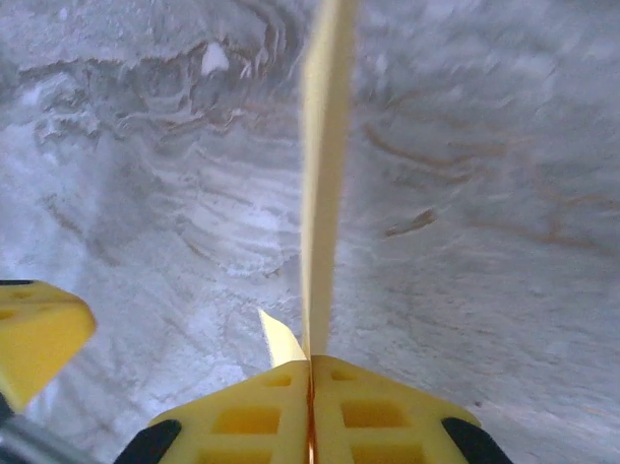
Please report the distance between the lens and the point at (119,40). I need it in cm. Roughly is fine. About 27 cm.
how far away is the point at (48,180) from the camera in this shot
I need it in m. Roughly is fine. About 0.34 m.
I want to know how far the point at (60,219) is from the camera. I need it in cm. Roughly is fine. About 33 cm.
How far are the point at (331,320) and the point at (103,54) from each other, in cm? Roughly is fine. About 25 cm.
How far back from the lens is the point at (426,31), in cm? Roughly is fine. About 16 cm.
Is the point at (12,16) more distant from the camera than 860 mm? No.
